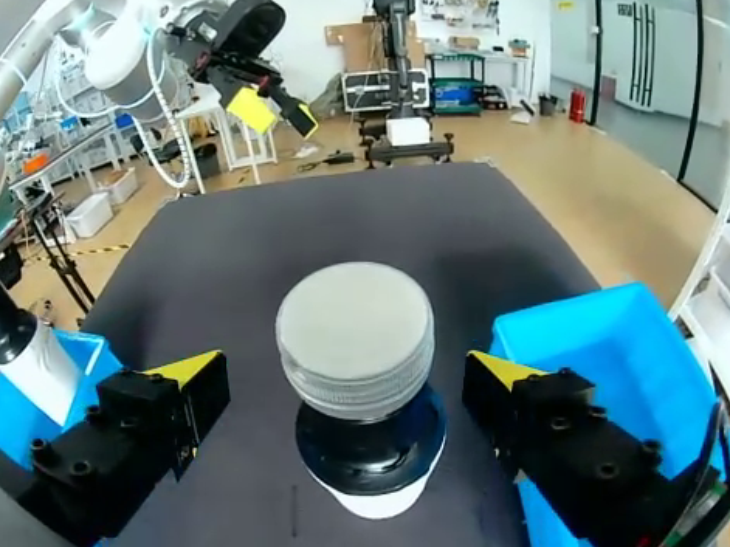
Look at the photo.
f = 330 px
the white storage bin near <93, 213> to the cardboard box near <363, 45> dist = 330.9 centimeters
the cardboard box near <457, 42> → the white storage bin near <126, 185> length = 413.2 centimeters
